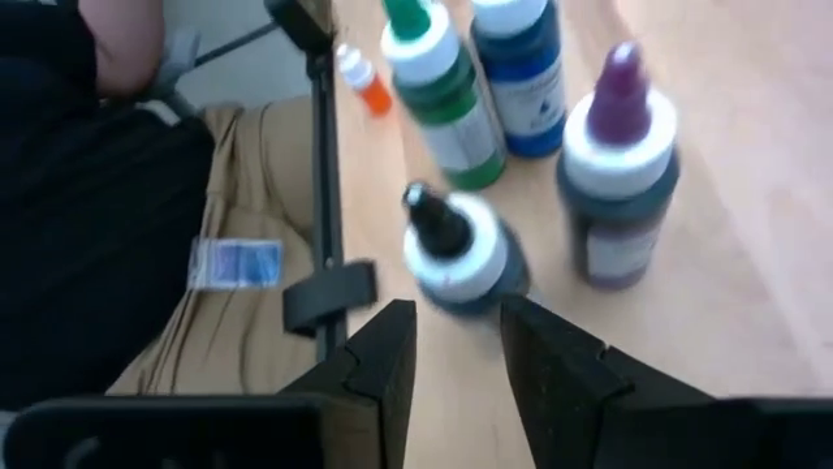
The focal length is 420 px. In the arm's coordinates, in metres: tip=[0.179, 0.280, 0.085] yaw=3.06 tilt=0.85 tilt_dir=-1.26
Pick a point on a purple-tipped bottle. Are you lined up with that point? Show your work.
Purple-tipped bottle: at (617, 170)
Where the gripper would land if it went straight down: (525, 356)
Gap right in the picture ≈ 0.042 m
Gap up in the picture ≈ 0.033 m
Picture right, in the arm's axes = (cos(yaw), sin(yaw)) = (cos(3.06), sin(3.06)) = (-0.997, 0.082)
Picture up, in the arm's axes = (-sin(yaw), cos(yaw)) = (-0.082, -0.997)
Move = gap right * picture right + gap up * picture up = 0.042 * (-0.997, 0.082) + 0.033 * (-0.082, -0.997) = (-0.045, -0.029) m
Goal = tip + move = (0.179, 0.280) + (-0.045, -0.029) = (0.134, 0.251) m
Length of the move = sqrt((-0.045)^2 + (-0.029)^2) = 0.054 m
Lined up (within 0.02 m)? 0.054 >= 0.02, so no
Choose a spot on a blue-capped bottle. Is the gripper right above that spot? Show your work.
Blue-capped bottle: at (516, 33)
Where the gripper would land if it went straight down: (525, 356)
Gap right in the picture ≈ 0.020 m (as if seen from straight overhead; perspective puts the point's pixel left of the landing spot)
Gap up in the picture ≈ 0.106 m
Picture right, in the arm's axes = (cos(yaw), sin(yaw)) = (cos(3.06), sin(3.06)) = (-0.997, 0.082)
Picture up, in the arm's axes = (-sin(yaw), cos(yaw)) = (-0.082, -0.997)
Move = gap right * picture right + gap up * picture up = 0.020 * (-0.997, 0.082) + 0.106 * (-0.082, -0.997) = (-0.029, -0.104) m
Goal = tip + move = (0.179, 0.280) + (-0.029, -0.104) = (0.150, 0.176) m
Length of the move = sqrt((-0.029)^2 + (-0.104)^2) = 0.108 m
Lined up (within 0.02 m)? 0.108 >= 0.02, so no
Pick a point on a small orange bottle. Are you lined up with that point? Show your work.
Small orange bottle: at (357, 71)
Where the gripper would land if it went straight down: (525, 356)
Gap right in the picture ≈ -0.076 m
Gap up in the picture ≈ 0.162 m
Picture right, in the arm's axes = (cos(yaw), sin(yaw)) = (cos(3.06), sin(3.06)) = (-0.997, 0.082)
Picture up, in the arm's axes = (-sin(yaw), cos(yaw)) = (-0.082, -0.997)
Move = gap right * picture right + gap up * picture up = -0.076 * (-0.997, 0.082) + 0.162 * (-0.082, -0.997) = (0.062, -0.168) m
Goal = tip + move = (0.179, 0.280) + (0.062, -0.168) = (0.241, 0.112) m
Length of the move = sqrt(0.062^2 + (-0.168)^2) = 0.179 m
Lined up (within 0.02 m)? 0.179 >= 0.02, so no
